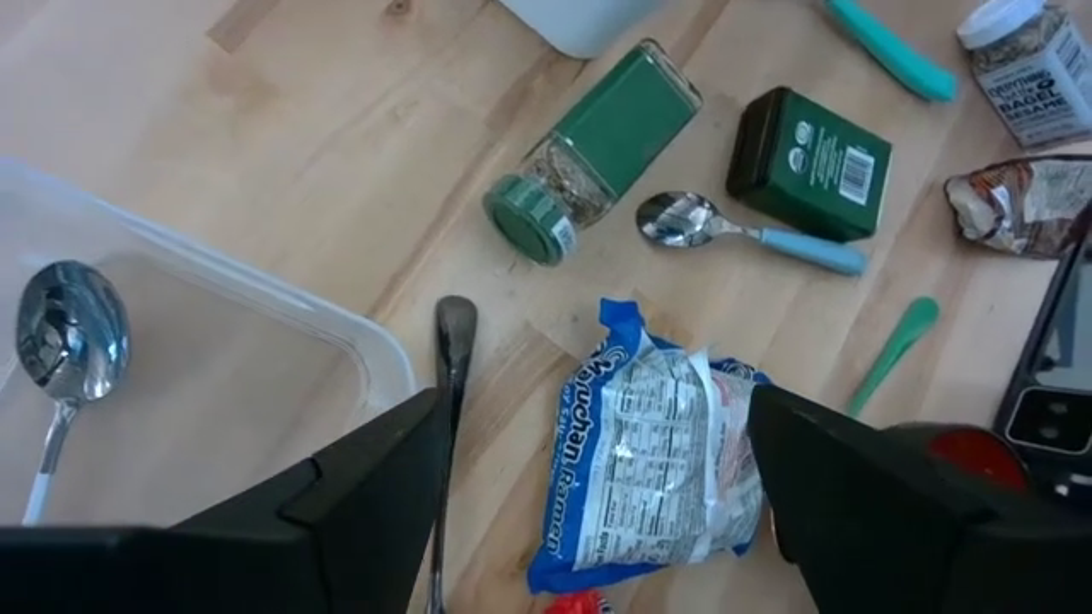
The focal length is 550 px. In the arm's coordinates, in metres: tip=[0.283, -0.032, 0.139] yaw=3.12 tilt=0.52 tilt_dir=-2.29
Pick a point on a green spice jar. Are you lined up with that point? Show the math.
Green spice jar: pixel (592, 154)
Where the gripper would land: (460, 368)
Offset right in the picture ≈ 0.048 m
Offset up in the picture ≈ 0.092 m
Picture right, in the arm's axes = (cos(yaw), sin(yaw)) = (cos(3.12), sin(3.12)) = (-1.000, 0.022)
Picture up, in the arm's axes = (-sin(yaw), cos(yaw)) = (-0.022, -1.000)
Move = offset right * picture right + offset up * picture up = 0.048 * (-1.000, 0.022) + 0.092 * (-0.022, -1.000) = (-0.050, -0.091) m
New position = tip + move = (0.283, -0.032) + (-0.050, -0.091) = (0.233, -0.123) m
Length of the move = sqrt((-0.050)^2 + (-0.091)^2) = 0.104 m
Lined up (within 0.02 m)? 0.104 >= 0.02, so no
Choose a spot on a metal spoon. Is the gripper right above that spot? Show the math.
Metal spoon: pixel (456, 312)
Where the gripper would land: (460, 368)
Offset right in the picture ≈ -0.003 m
Offset up in the picture ≈ 0.025 m
Picture right, in the arm's axes = (cos(yaw), sin(yaw)) = (cos(3.12), sin(3.12)) = (-1.000, 0.022)
Picture up, in the arm's axes = (-sin(yaw), cos(yaw)) = (-0.022, -1.000)
Move = offset right * picture right + offset up * picture up = -0.003 * (-1.000, 0.022) + 0.025 * (-0.022, -1.000) = (0.002, -0.025) m
New position = tip + move = (0.283, -0.032) + (0.002, -0.025) = (0.285, -0.057) m
Length of the move = sqrt(0.002^2 + (-0.025)^2) = 0.025 m
Lined up (within 0.02 m)? 0.025 >= 0.02, so no
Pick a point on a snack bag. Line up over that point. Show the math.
Snack bag: pixel (654, 502)
Where the gripper would land: (460, 368)
Offset right in the picture ≈ 0.073 m
Offset up in the picture ≈ -0.055 m
Picture right, in the arm's axes = (cos(yaw), sin(yaw)) = (cos(3.12), sin(3.12)) = (-1.000, 0.022)
Picture up, in the arm's axes = (-sin(yaw), cos(yaw)) = (-0.022, -1.000)
Move = offset right * picture right + offset up * picture up = 0.073 * (-1.000, 0.022) + (-0.055) * (-0.022, -1.000) = (-0.072, 0.057) m
New position = tip + move = (0.283, -0.032) + (-0.072, 0.057) = (0.211, 0.025) m
Length of the move = sqrt((-0.072)^2 + 0.057^2) = 0.092 m
Lined up to begin with (within 0.02 m)? 0.092 >= 0.02, so no
